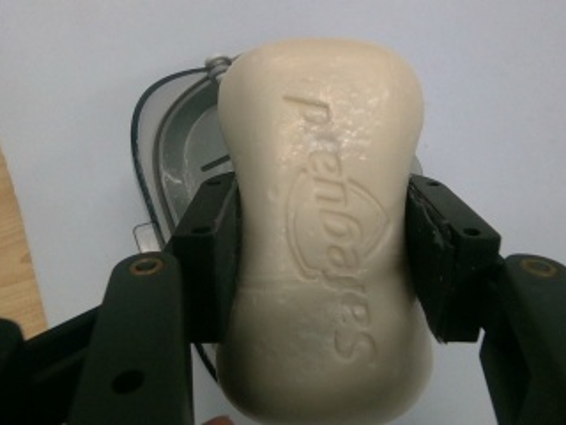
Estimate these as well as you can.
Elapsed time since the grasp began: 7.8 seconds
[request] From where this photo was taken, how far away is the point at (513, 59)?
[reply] Approx. 19.1 cm.
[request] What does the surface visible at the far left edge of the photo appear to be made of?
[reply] It appears to be made of light-coloured wood or a wood-effect material.
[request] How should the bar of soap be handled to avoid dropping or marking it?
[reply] It should be held gently but securely by its narrower middle, as it may be slippery and easily dented.
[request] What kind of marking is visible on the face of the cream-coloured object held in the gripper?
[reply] It bears moulded lettering running along its length, with a curved outline around the middle letters.
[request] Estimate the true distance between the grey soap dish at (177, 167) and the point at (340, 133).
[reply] Approx. 9.7 cm.
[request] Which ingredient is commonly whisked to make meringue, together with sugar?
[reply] Egg whites
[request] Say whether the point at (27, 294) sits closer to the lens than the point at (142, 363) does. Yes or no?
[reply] No.
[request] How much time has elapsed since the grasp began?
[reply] A total of 7.8 seconds has elapsed since the grasp began.
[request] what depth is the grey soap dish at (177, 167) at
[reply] Approx. 15.7 cm.
